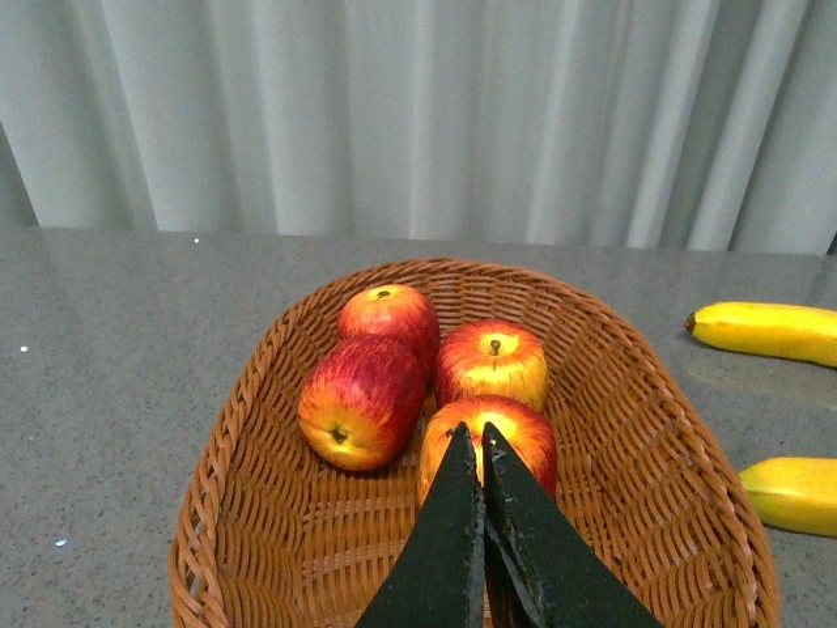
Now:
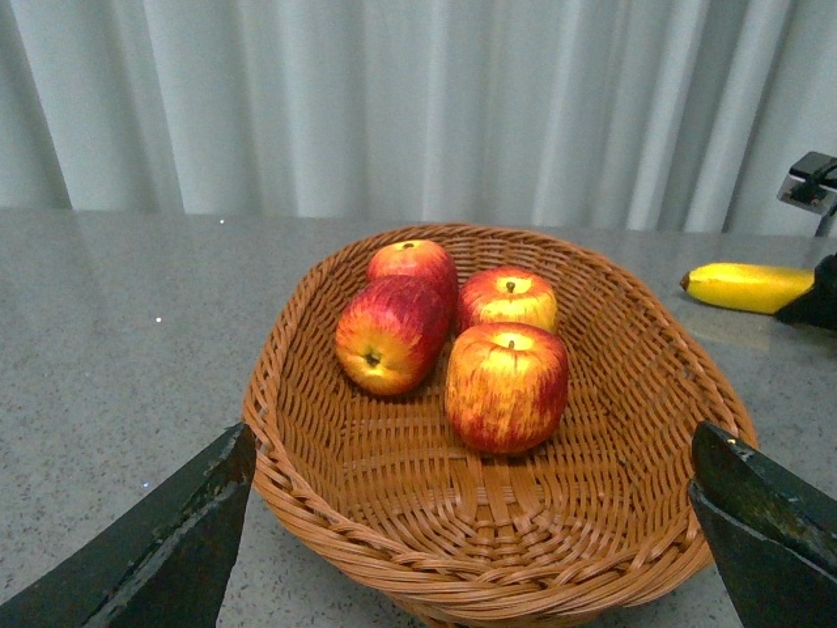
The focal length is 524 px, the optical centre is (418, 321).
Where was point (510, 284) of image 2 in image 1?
[495, 343]
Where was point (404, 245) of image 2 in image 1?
[379, 293]
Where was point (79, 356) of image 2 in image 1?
[25, 413]
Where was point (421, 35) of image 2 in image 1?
[405, 42]
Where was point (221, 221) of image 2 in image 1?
[196, 241]
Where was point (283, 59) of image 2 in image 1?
[256, 68]
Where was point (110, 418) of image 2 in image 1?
[50, 495]
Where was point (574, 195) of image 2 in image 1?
[571, 210]
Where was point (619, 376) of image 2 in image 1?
[615, 447]
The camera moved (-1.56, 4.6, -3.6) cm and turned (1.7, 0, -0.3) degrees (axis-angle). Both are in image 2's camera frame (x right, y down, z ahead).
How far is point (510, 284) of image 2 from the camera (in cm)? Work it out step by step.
In image 1: (495, 343)
Lens distortion: small
With the camera's turn undone = (495, 343) rotated by (-1.7, 0, 0.3) degrees = (495, 359)
Parallax in y = 359 - 284 = 75 px
Pixels from centre = 359 - 321 = 38 px
Depth = (focal length * move down - pixels from centre * move ahead) / parallax = (524 * 4.6 - 38 * (-3.6)) / 75 = (2410.4 - (-136.8)) / 75 = 2547.2 / 75 = 34.0 cm
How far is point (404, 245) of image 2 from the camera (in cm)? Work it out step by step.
In image 1: (379, 293)
Lens distortion: small
With the camera's turn undone = (379, 293) rotated by (-1.7, 0, 0.3) degrees = (379, 308)
Parallax in y = 308 - 245 = 63 px
Pixels from centre = 308 - 321 = -13 px
Depth = (focal length * move down - pixels from centre * move ahead) / parallax = (524 * 4.6 - (-13) * (-3.6)) / 63 = (2410.4 - 46.8) / 63 = 2363.6 / 63 = 37.5 cm
